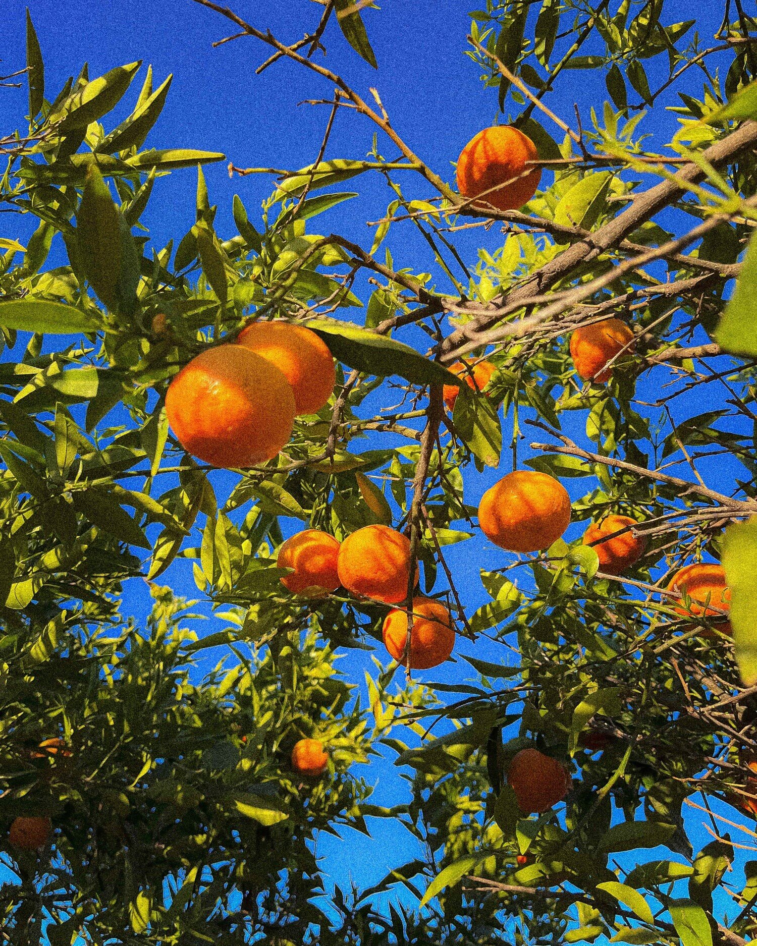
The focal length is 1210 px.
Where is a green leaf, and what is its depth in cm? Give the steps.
Position in the image: (378, 353)
Edges: (304, 323), (459, 383)
Size in the image = √((459 − 304)² + (383 − 323)²) = 166 px
Actual size ≈ 8.4 cm
Distance from the camera = focal length × actual size / size in the image = 1210 × 8.4 / 166 = 61.2 cm
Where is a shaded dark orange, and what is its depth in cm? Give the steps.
Position in the image: (231, 408)
Edges: (168, 386), (290, 429)
Size in the image = √((290 − 168)² + (429 − 386)²) = 129 px
Actual size ≈ 6.7 cm
Distance from the camera = focal length × actual size / size in the image = 1210 × 6.7 / 129 = 62.8 cm
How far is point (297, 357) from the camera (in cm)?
65.6
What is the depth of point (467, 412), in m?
0.804
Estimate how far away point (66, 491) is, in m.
0.787
